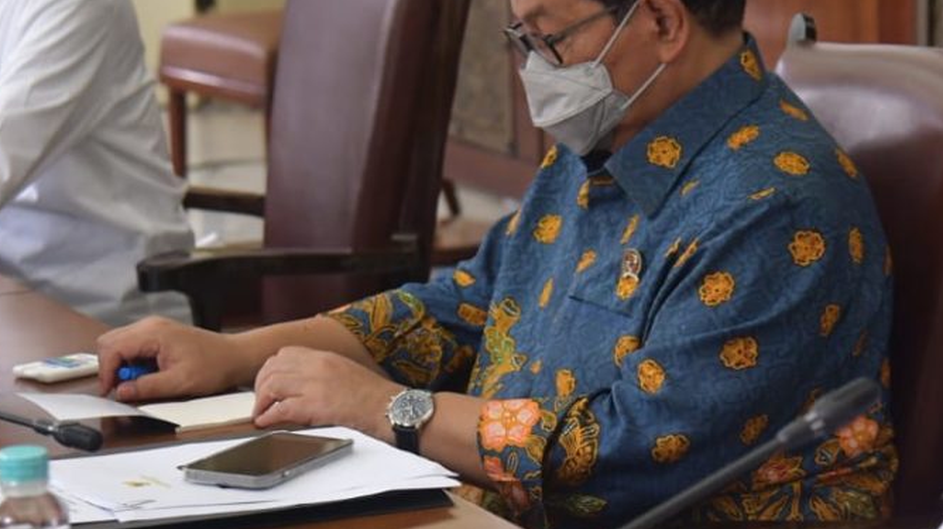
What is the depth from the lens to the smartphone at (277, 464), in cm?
191.9
